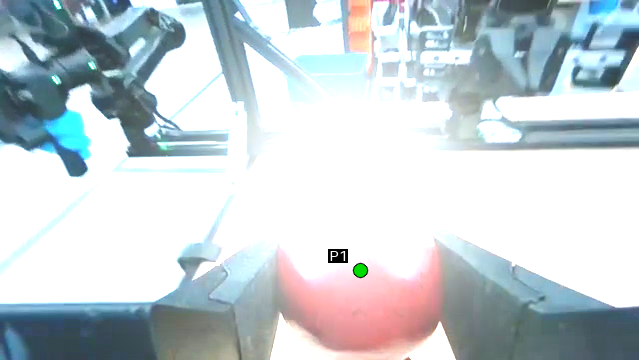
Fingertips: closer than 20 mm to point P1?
nope
